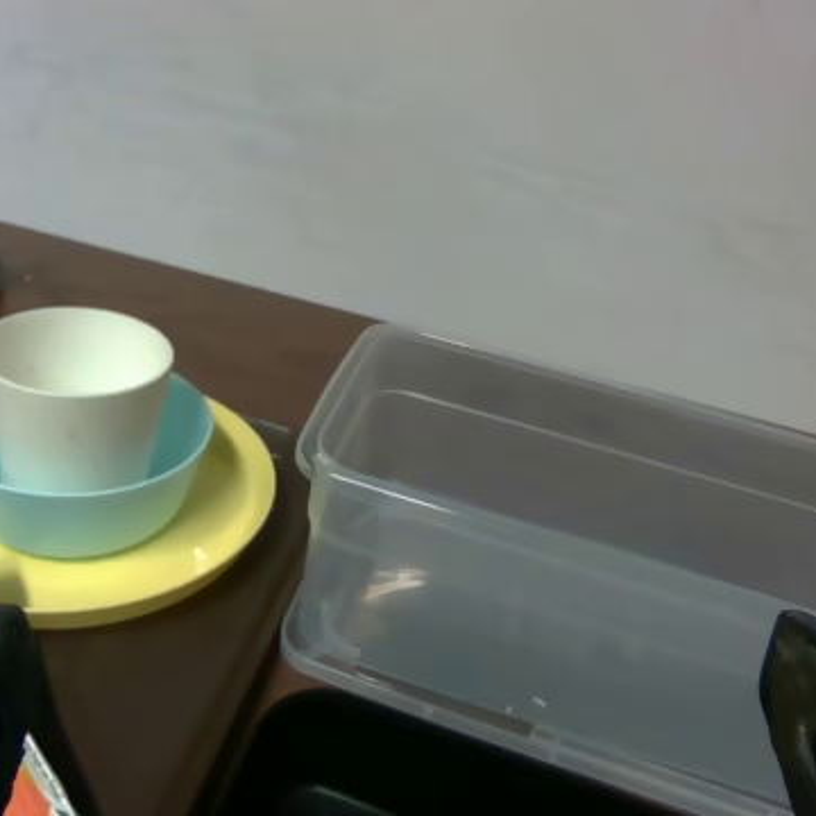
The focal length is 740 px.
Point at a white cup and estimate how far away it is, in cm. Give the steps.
Position in the image: (71, 363)
Edges: (72, 309), (72, 490)
Size in pixels = 490 - 309 = 181 px
Real size ≈ 8.0 cm
Depth = focal length × real size / size in pixels = 740 × 8.0 / 181 = 32.7 cm
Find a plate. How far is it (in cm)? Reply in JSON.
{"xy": [96, 590], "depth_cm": 30.8}
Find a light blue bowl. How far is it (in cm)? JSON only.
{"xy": [51, 524], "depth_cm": 30.0}
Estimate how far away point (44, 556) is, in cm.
31.4
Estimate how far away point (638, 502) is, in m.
0.372
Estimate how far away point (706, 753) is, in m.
0.286
